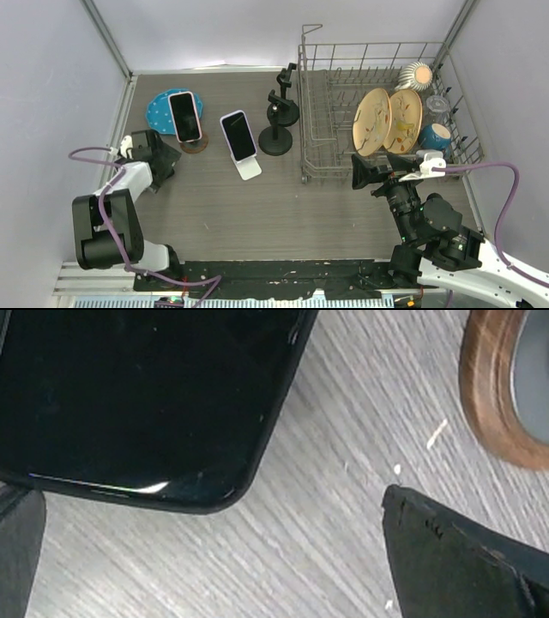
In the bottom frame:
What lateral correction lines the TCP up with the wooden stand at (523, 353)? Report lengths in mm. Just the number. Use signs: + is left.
-97

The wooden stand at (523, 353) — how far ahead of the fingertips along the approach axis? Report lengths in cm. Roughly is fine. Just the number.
5

